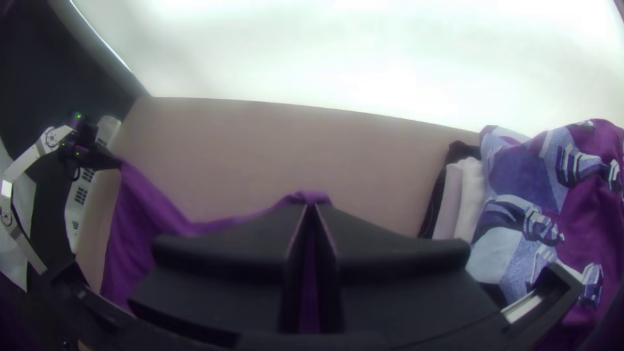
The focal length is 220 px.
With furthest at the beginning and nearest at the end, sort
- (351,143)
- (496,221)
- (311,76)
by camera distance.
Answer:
(311,76), (351,143), (496,221)

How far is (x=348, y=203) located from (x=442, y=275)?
20.4cm

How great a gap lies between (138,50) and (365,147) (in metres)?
0.835

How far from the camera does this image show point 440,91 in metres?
0.339

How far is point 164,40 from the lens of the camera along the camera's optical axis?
0.481m

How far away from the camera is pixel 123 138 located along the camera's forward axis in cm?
50.4

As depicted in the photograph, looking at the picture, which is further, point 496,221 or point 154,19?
point 154,19

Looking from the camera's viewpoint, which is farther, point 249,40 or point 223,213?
point 249,40

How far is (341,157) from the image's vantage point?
267 mm

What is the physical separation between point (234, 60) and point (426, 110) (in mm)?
438

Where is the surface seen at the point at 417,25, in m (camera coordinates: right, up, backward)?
(0.152, 0.180, -0.262)

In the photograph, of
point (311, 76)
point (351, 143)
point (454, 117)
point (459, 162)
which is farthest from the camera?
point (311, 76)

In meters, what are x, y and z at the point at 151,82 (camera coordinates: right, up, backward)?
(-0.715, 0.295, -0.772)

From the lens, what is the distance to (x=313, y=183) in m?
0.262

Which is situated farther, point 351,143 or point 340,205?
point 351,143

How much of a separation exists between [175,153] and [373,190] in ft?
1.179

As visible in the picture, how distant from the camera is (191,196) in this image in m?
0.309

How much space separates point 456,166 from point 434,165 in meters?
0.054

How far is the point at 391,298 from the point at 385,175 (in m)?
0.218

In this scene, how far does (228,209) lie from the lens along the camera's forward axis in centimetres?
27.9

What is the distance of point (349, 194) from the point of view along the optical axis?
9.57 inches

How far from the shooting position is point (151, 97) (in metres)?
0.544

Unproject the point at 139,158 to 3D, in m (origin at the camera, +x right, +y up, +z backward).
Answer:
(-0.411, -0.023, -0.413)
